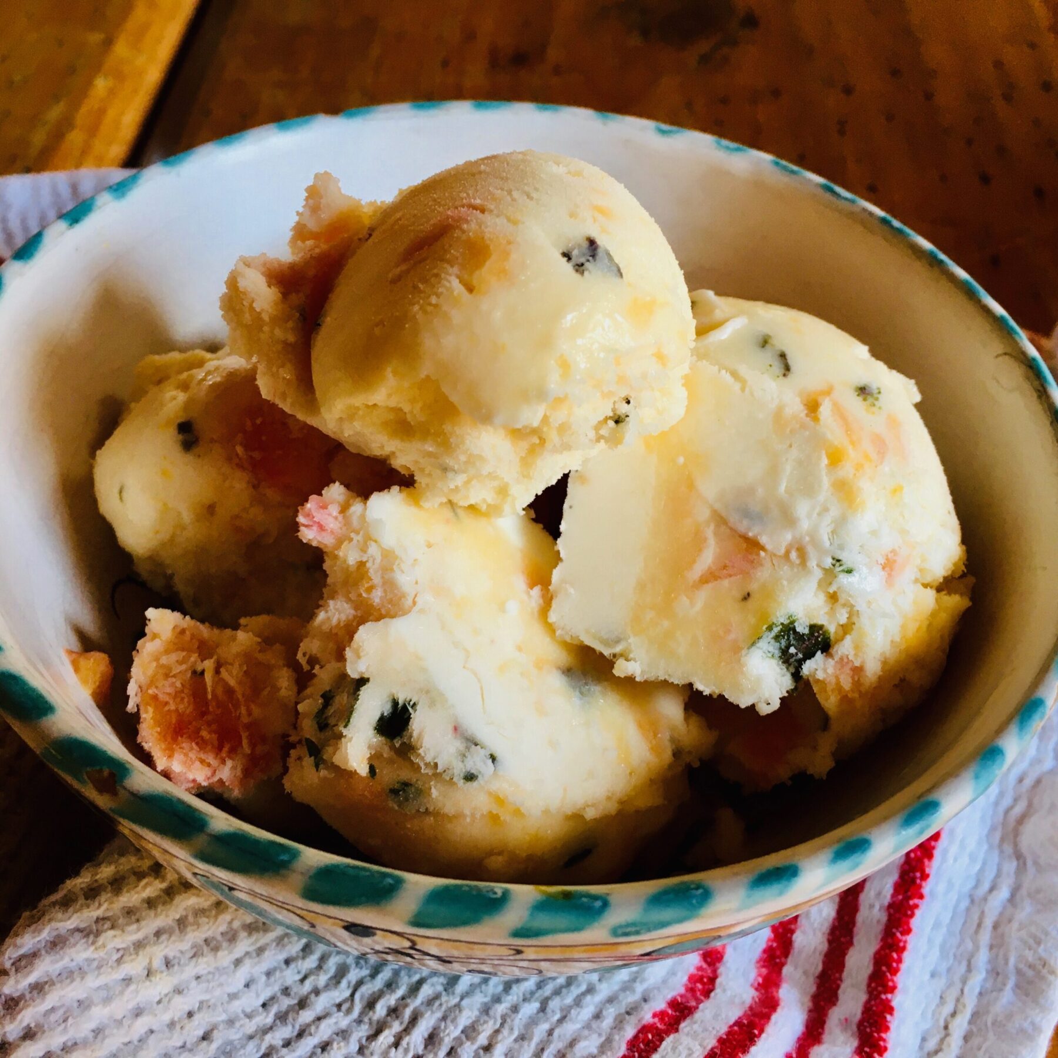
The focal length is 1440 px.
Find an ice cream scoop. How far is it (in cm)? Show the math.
Position in the image: (772, 528)
Opposite edges: (750, 304), (822, 769)
Size in the image = √((822 - 750)² + (769 - 304)²) = 471 px
Actual size ≈ 6.0 cm
Distance from the camera = focal length · actual size / size in the image = 1440 · 6.0 / 471 = 18.3 cm
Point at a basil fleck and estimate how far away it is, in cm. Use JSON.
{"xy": [793, 643], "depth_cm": 18.2}
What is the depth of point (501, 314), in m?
0.163
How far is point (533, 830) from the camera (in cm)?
17.4
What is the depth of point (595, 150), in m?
0.233
